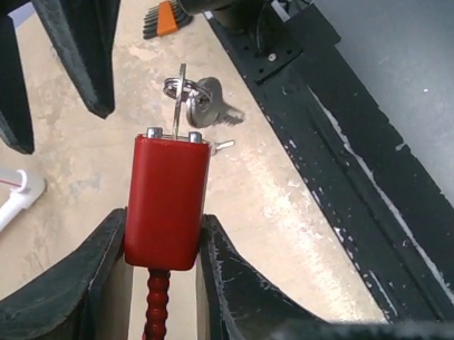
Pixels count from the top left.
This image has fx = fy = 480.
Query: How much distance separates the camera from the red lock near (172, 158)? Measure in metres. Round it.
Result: 0.11 m
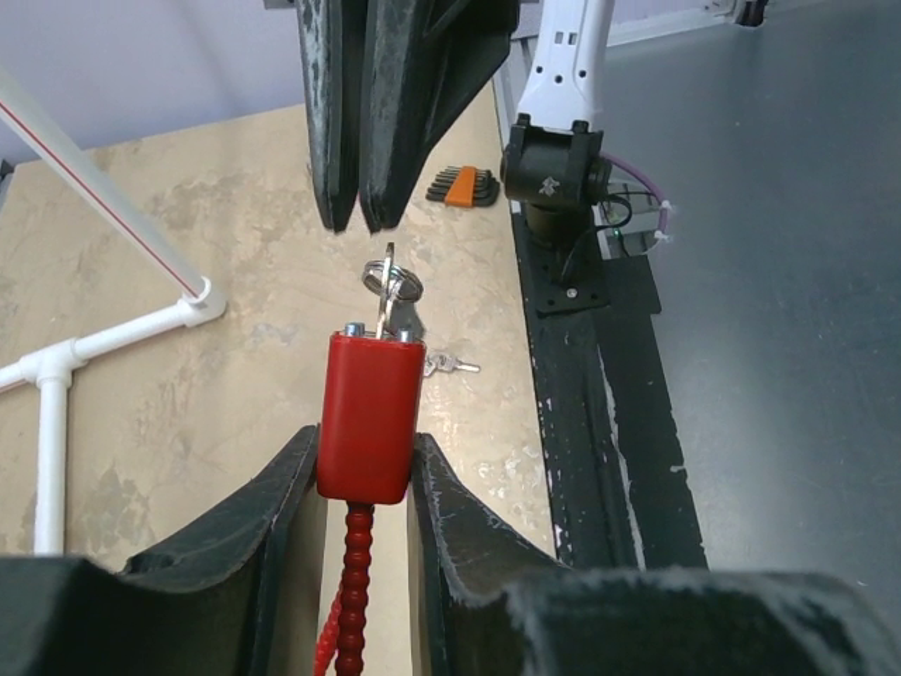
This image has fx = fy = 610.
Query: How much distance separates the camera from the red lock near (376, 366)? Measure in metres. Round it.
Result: 0.11 m
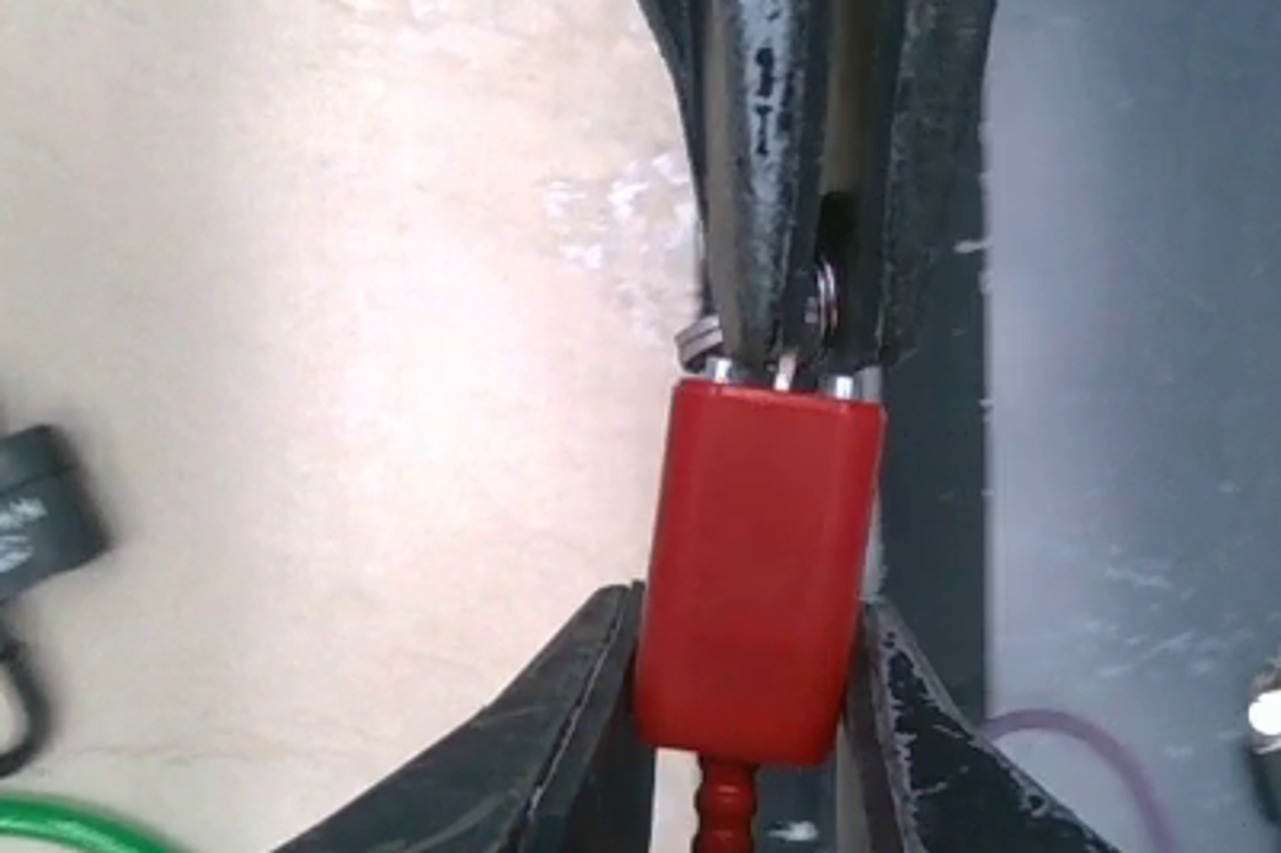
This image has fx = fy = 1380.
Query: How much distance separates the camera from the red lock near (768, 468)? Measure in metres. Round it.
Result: 0.11 m
